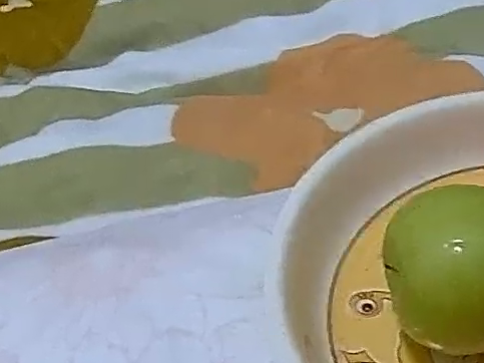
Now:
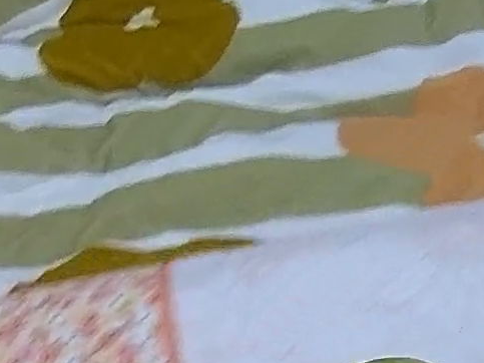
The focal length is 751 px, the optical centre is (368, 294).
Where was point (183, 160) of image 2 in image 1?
[14, 153]
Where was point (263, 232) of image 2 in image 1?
[63, 231]
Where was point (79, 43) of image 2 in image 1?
out of view
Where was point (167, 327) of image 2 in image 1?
out of view
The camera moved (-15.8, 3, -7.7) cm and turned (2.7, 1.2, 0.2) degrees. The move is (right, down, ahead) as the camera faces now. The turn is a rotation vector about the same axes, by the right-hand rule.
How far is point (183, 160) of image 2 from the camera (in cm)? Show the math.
Same point in image 1: (14, 153)
Lens distortion: too large to triangulate
Estimated depth: about 69.3 cm
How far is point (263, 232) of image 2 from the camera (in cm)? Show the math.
Same point in image 1: (63, 231)
Lens distortion: too large to triangulate
Estimated depth: about 63.3 cm
